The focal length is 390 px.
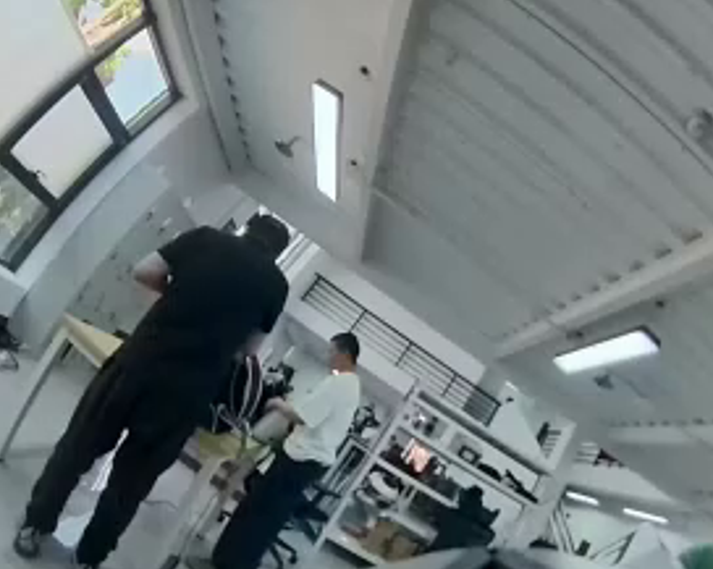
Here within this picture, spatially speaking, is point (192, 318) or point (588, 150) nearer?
point (192, 318)

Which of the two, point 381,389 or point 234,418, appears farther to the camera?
point 381,389

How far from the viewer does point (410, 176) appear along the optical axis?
119.29 inches

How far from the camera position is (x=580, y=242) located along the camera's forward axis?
90.45 inches

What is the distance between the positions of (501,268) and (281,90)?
7.635 feet

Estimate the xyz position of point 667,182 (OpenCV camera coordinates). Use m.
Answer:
(1.470, -0.577, 1.560)

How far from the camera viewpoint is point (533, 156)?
2.086 meters

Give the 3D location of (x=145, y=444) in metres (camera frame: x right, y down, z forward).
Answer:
(-0.790, 0.539, 1.370)

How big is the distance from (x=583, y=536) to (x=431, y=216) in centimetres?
457.0

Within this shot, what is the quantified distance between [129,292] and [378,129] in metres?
2.787

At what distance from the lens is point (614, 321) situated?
259.1 centimetres

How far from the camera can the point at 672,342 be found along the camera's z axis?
2256 mm

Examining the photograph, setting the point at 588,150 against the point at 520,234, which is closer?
the point at 588,150

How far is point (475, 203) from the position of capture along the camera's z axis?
275.7cm

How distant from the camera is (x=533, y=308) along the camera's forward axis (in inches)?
128.86

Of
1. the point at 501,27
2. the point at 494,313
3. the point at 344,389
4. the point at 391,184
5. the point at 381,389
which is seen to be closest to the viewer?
the point at 501,27

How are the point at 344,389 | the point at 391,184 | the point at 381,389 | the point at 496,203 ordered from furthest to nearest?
the point at 381,389, the point at 391,184, the point at 496,203, the point at 344,389

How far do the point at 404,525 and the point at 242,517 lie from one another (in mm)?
1816

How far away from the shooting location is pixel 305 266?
252.57 inches

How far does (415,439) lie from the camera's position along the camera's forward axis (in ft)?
12.524

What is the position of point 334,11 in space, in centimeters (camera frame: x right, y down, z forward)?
(-21.1, -162.6, 227.7)

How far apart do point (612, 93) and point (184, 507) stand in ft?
8.585

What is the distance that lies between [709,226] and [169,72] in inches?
170.19
